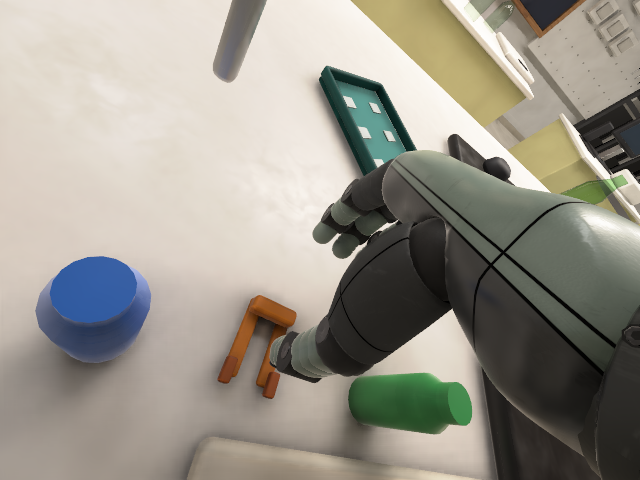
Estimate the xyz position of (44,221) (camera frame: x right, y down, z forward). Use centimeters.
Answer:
(-18.2, -1.2, 18.5)

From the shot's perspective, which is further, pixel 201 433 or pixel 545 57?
pixel 545 57

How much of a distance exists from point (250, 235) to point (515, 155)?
3.540 m

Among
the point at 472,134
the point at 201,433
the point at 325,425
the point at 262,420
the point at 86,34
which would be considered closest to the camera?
the point at 201,433

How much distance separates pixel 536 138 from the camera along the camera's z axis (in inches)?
111.30

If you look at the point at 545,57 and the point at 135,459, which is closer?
the point at 135,459

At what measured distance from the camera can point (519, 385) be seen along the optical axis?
6.2 cm

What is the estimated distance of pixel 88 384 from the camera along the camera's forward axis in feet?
0.543

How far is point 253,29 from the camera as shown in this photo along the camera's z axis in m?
0.122

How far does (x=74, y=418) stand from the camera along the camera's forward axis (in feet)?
0.515

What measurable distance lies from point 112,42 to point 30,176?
16.5 centimetres

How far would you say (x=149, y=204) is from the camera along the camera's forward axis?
0.226 meters

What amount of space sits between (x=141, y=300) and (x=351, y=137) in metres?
0.356

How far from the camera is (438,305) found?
0.090 m

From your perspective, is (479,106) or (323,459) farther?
(479,106)

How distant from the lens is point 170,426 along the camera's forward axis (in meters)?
0.178

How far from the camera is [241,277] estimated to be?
0.801 ft

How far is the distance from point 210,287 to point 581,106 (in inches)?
246.73

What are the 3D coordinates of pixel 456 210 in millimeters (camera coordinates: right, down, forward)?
(42, -9, 85)

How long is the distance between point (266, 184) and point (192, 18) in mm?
238

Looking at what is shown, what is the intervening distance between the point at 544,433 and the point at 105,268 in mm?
498

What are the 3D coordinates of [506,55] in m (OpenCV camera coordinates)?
(1.290, -1.276, 1.932)

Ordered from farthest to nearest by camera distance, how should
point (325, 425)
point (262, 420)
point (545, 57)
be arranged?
1. point (545, 57)
2. point (325, 425)
3. point (262, 420)
